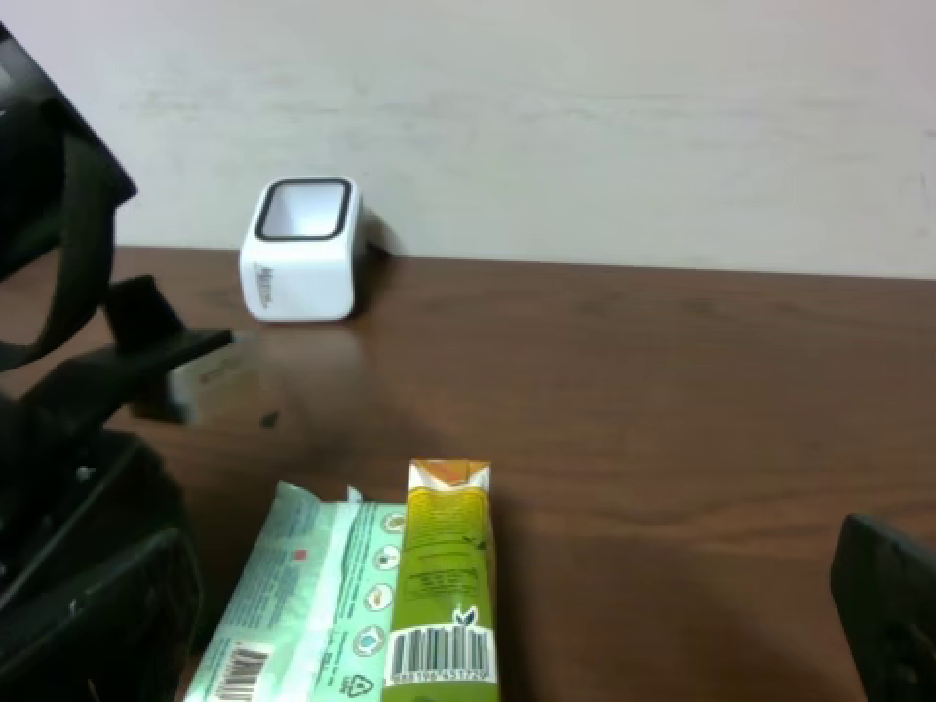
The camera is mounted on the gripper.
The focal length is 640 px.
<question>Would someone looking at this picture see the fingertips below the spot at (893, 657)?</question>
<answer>no</answer>
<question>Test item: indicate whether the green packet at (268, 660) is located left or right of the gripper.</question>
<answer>left</answer>
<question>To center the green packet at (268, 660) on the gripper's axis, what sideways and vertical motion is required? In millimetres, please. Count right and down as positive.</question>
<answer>(-90, 136)</answer>
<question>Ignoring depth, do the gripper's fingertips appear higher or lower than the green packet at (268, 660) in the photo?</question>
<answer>higher</answer>
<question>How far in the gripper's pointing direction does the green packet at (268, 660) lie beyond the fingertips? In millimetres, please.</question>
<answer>95</answer>
